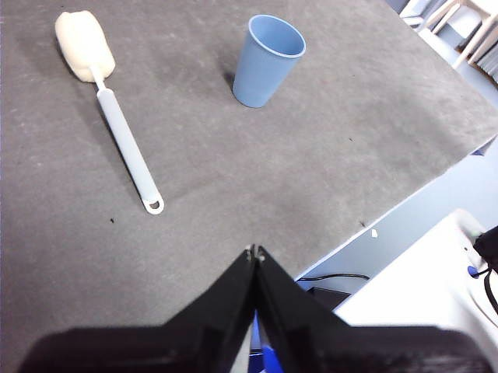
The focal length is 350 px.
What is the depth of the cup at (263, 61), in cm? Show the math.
True span ≈ 7.2 cm
Endpoints: (239, 55), (290, 69)
Span in the image = √((290 − 239)² + (69 − 55)²) = 53 px
Depth = focal length × true span ÷ span in the image = 350 × 7.2 ÷ 53 = 47.5 cm
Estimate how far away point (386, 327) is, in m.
0.06
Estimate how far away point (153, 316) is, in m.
0.32
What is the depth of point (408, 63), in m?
0.82
